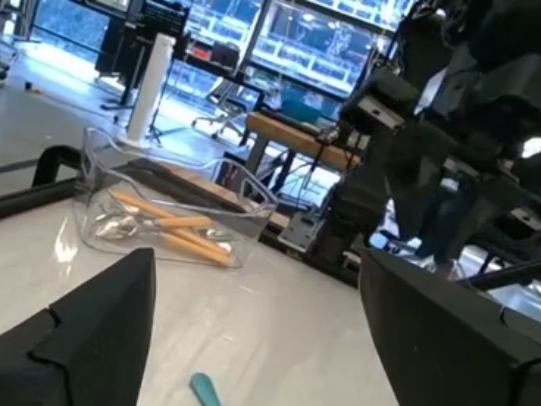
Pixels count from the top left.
Operator: What's the left-right separation from the fingertips to the teal handle, in centimetres? No need to be exact. Tell me briefly.
Robot: 2 cm to the left, approximately.
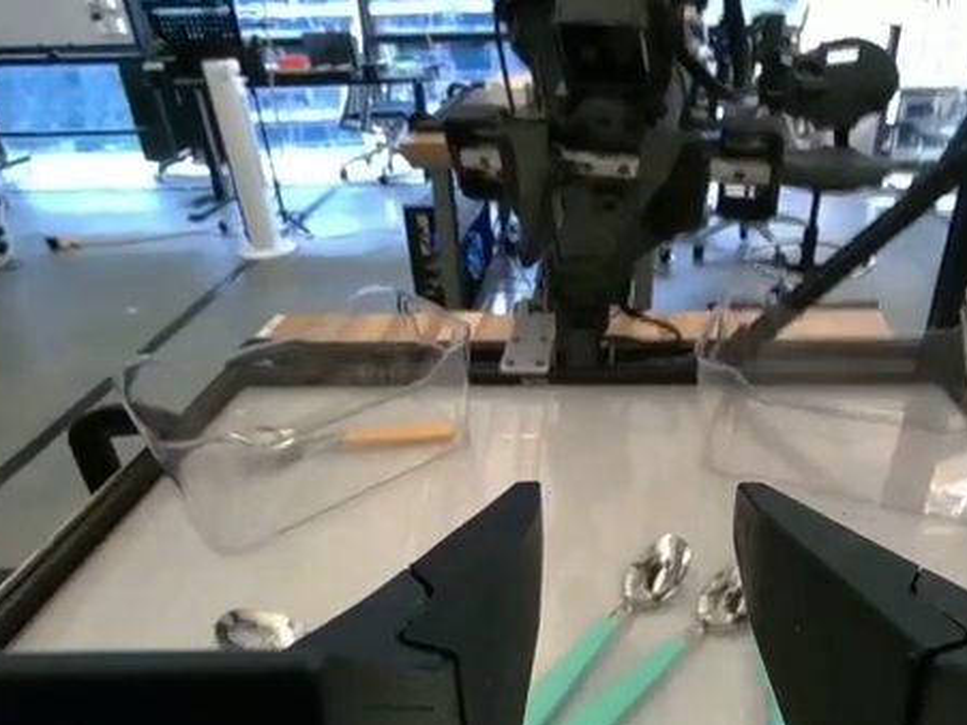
Operator: What's the left-right separation from the fingertips to the spoon @ (657, 571), in centimetres? No need to be exact. Tell me briefly.
Robot: 4 cm to the right, approximately.
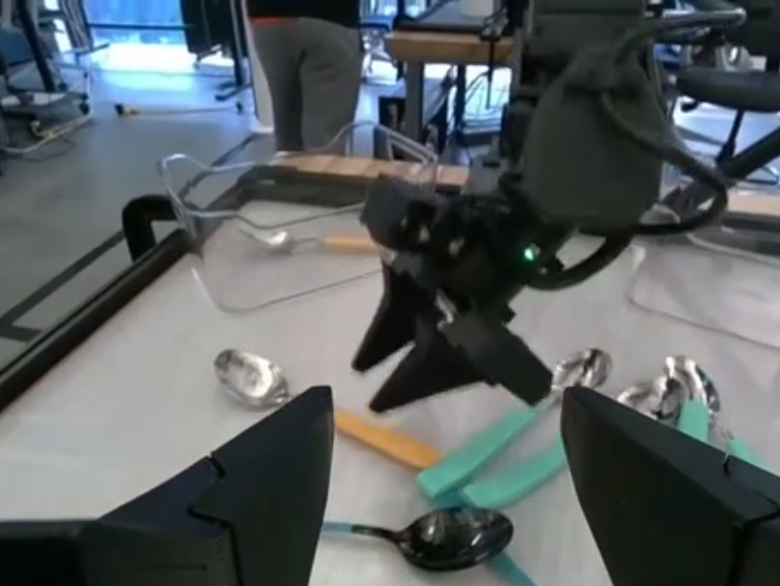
Operator: What's the left-right separation from the fingertips to the spoon @ (457, 535), in centimetres? No need to be exact. Tell me briefly.
Robot: 2 cm to the right, approximately.
